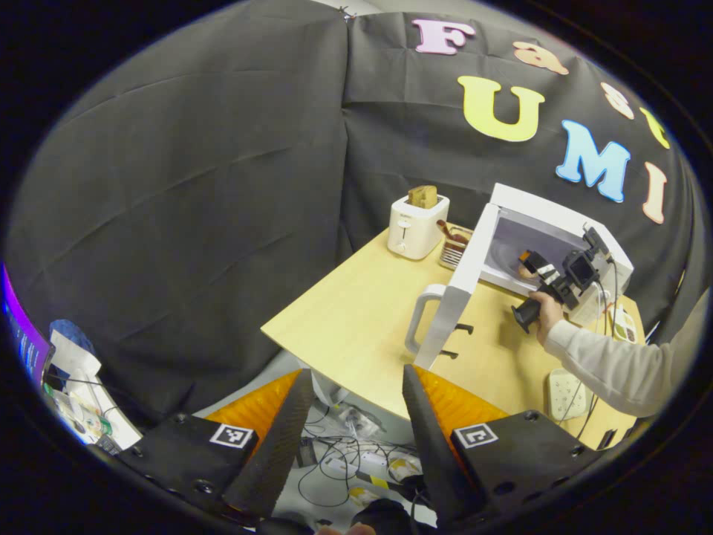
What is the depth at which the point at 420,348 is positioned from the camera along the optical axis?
0.37m

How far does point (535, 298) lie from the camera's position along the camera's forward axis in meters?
0.36

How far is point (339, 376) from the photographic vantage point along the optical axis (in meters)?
0.41

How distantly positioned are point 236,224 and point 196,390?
844 millimetres

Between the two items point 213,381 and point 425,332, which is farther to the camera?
point 213,381

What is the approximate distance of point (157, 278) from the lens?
1.728 ft

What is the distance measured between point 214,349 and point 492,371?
0.96 metres

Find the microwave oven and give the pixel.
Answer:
(550,238)

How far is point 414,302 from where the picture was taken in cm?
57.9

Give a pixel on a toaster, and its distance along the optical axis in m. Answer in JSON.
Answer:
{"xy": [417, 223], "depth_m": 0.638}

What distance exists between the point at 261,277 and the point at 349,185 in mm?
635

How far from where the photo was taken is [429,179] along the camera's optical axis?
922 mm

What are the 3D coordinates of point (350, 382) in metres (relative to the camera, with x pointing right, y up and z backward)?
(-0.011, -0.246, -0.401)

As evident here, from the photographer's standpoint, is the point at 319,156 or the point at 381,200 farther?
the point at 381,200

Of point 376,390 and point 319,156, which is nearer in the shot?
point 376,390

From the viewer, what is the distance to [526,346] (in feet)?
1.45

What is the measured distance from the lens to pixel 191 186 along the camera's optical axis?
52.7 centimetres

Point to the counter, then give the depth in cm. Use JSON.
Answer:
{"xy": [357, 327], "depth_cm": 51.5}

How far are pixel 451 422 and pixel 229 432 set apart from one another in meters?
0.09

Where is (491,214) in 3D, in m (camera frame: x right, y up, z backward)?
(0.289, 0.131, -0.439)
